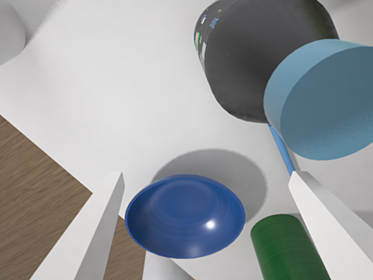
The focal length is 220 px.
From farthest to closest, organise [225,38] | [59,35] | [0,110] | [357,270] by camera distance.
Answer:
1. [0,110]
2. [59,35]
3. [225,38]
4. [357,270]

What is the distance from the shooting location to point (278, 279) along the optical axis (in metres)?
0.254

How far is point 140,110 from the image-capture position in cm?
22.9

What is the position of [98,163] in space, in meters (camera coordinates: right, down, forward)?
(-0.103, 0.027, 0.262)

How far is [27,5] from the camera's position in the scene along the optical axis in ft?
0.592

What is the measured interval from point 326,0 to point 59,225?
182.7 centimetres

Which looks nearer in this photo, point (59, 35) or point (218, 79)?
point (218, 79)

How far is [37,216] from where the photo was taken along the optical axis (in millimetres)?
1495

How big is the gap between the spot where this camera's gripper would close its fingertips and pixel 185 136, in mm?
164

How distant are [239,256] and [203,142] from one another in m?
0.231

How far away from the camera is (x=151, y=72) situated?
210 mm

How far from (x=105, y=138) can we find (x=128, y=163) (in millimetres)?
40

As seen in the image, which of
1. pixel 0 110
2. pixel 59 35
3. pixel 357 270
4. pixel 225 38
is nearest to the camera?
pixel 357 270

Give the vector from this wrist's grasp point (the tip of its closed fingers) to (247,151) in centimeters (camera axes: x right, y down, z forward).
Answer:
(6.3, -0.1, 17.5)

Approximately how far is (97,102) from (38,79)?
0.182 ft

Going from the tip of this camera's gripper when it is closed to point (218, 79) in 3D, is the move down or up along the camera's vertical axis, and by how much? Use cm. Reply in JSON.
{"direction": "up", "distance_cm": 4.0}

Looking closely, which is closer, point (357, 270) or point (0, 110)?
point (357, 270)

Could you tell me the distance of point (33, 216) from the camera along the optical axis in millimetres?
1494

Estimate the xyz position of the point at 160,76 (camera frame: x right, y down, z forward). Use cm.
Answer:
(-2.5, -6.0, 21.2)

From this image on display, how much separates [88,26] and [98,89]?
55 mm

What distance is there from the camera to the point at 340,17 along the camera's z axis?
0.191 m

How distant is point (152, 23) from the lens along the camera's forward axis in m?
0.189

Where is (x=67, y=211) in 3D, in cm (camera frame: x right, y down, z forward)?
(-79.2, 47.8, 148.3)

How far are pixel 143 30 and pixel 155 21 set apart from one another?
0.013 meters

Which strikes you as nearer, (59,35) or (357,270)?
(357,270)

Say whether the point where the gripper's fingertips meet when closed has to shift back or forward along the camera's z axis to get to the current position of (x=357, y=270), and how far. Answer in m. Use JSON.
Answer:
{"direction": "back", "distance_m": 0.031}

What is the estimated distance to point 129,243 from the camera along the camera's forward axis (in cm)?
166.6
